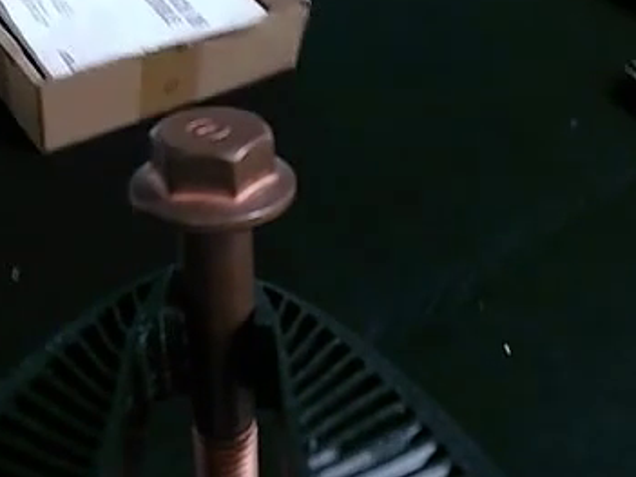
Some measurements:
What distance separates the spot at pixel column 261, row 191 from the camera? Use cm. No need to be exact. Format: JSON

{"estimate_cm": 11}

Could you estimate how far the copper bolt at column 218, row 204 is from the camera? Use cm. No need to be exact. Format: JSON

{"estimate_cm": 11}

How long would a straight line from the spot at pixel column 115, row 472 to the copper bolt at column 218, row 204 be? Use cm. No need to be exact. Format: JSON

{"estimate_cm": 4}

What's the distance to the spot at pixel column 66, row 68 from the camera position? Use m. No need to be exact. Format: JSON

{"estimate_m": 0.42}

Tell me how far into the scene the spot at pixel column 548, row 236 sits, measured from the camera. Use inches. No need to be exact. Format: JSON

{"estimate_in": 18}

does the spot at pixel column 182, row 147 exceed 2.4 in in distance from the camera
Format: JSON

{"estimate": true}

